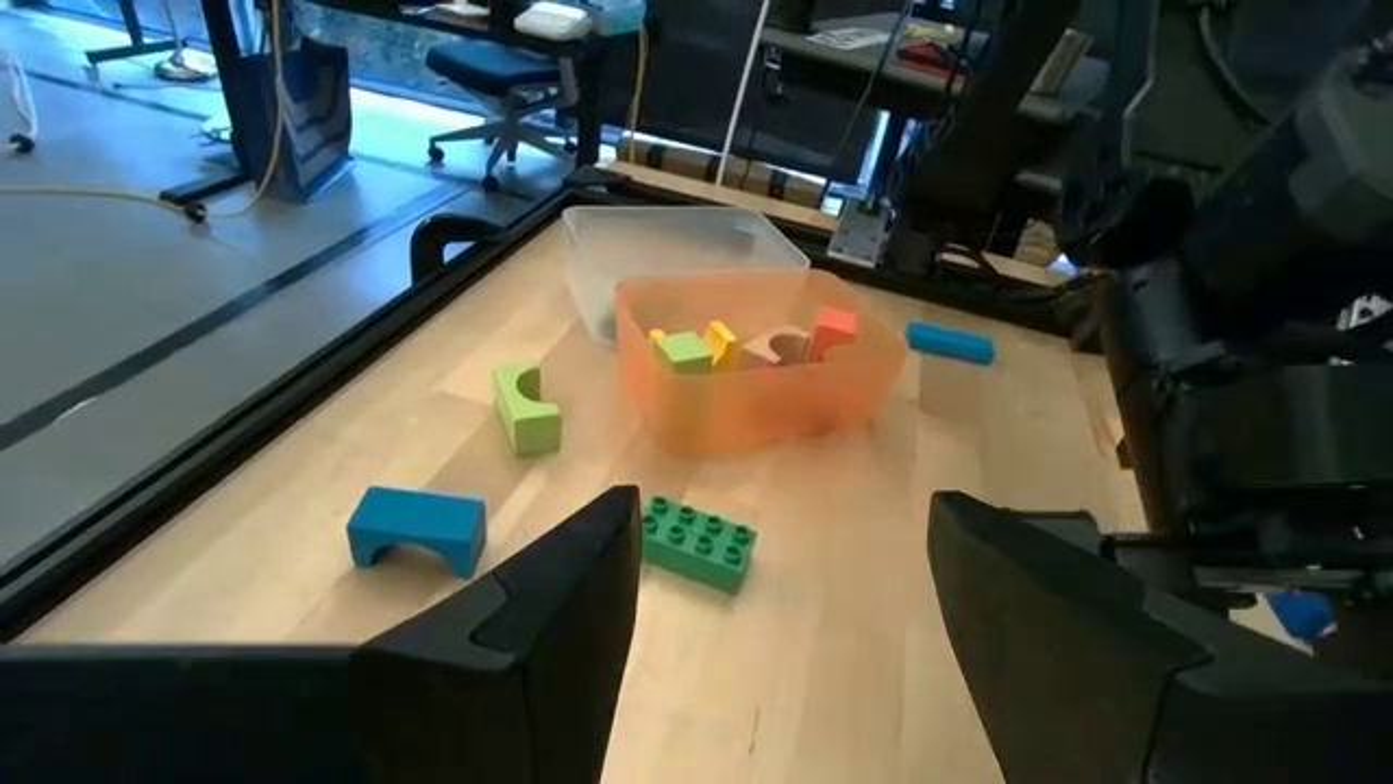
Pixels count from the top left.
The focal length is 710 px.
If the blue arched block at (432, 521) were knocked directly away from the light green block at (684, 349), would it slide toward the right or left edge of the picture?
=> left
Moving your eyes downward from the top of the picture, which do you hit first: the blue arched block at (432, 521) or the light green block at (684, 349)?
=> the light green block
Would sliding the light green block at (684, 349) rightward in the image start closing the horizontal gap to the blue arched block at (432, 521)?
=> no
